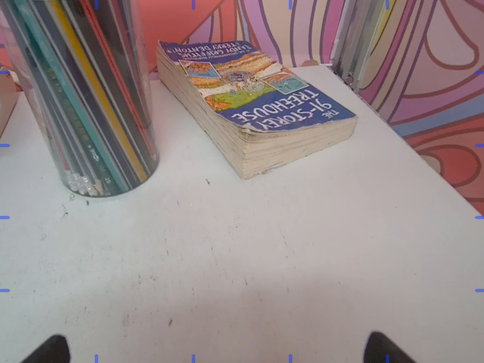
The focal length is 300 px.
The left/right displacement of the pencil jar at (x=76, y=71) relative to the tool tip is 8.5 centimetres left.
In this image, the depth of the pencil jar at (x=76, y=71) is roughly 17.8 centimetres.
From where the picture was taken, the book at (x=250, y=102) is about 28.3 centimetres away.
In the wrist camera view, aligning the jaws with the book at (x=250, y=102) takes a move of 2.7 centimetres right and 1.9 centimetres up.
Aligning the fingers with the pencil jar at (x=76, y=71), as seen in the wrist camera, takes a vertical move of 6.0 centimetres up.
